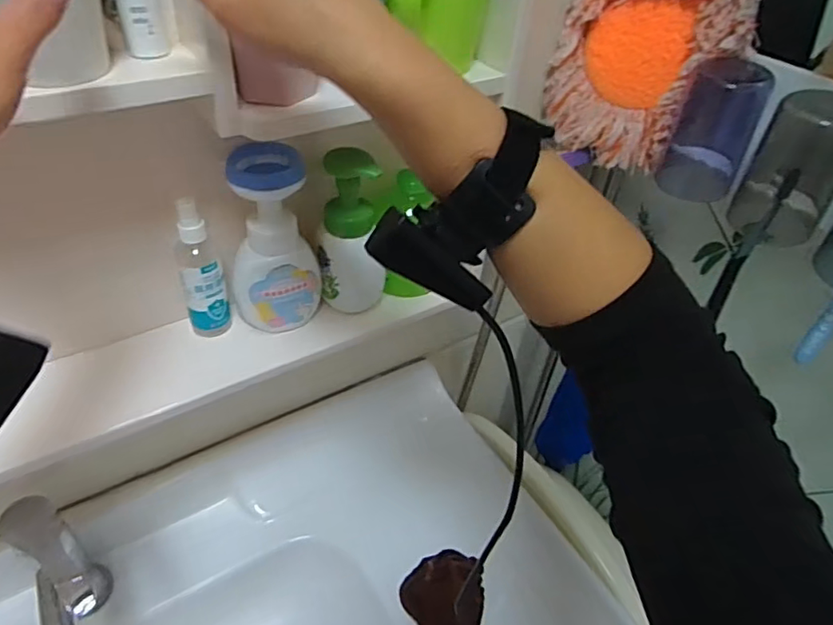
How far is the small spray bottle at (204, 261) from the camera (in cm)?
51.2
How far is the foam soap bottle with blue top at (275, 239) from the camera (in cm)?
51.8
